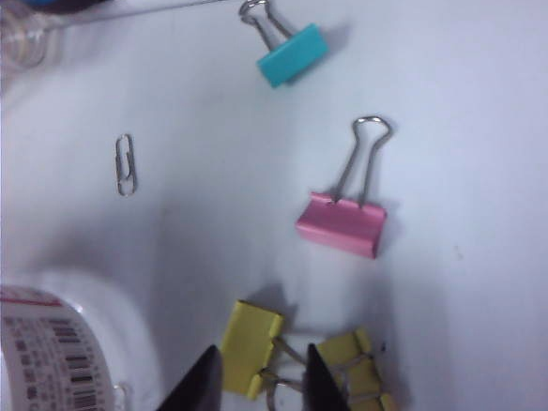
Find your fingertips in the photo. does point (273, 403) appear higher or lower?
Lower
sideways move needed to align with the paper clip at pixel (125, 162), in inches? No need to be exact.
Left: 3 inches
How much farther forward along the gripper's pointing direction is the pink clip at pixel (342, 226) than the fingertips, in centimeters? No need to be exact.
Roughly 5 centimeters
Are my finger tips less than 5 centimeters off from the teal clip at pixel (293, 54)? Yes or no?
No
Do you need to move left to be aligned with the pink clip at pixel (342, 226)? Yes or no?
No
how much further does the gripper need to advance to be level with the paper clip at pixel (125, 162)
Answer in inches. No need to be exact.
Roughly 4 inches
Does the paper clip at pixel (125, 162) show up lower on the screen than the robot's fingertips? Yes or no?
No
